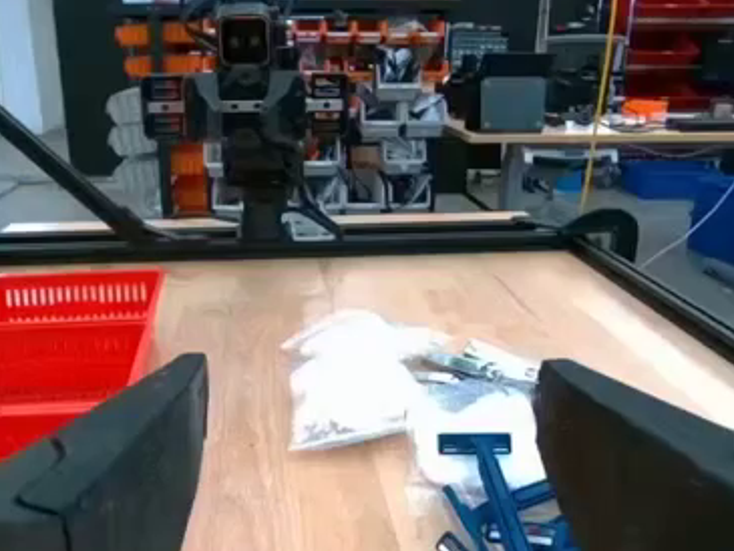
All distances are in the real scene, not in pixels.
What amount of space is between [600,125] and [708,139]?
37.9 centimetres

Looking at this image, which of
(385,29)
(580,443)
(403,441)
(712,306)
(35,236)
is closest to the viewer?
(580,443)

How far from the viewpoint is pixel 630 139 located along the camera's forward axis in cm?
238.1

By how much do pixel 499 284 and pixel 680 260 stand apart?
3102mm

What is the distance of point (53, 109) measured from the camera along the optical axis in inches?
185.64

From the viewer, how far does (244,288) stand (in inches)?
25.91

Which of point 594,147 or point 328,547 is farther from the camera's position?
point 594,147

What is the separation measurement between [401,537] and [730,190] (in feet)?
10.730

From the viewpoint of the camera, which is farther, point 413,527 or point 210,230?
point 210,230

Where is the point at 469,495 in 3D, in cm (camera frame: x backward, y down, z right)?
(-35.1, 11.6, 5.3)

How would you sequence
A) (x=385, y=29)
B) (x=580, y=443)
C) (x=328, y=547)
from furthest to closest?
(x=385, y=29) > (x=328, y=547) > (x=580, y=443)

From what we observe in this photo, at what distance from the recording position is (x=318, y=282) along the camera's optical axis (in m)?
0.684

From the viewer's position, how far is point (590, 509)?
0.091 metres

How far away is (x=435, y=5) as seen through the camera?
2.257 metres

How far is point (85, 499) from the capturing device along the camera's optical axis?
60 millimetres

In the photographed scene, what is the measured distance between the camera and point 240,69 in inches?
22.04

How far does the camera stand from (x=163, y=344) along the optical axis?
533mm

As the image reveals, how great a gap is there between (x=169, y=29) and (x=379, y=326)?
93.81 inches

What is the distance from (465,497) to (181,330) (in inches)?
12.11

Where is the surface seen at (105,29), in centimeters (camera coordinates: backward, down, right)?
(-398.7, -157.0, -166.6)

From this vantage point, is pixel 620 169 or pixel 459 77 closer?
pixel 459 77

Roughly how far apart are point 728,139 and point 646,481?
2769 mm

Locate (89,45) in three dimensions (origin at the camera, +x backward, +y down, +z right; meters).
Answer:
(-3.992, -1.473, -1.775)
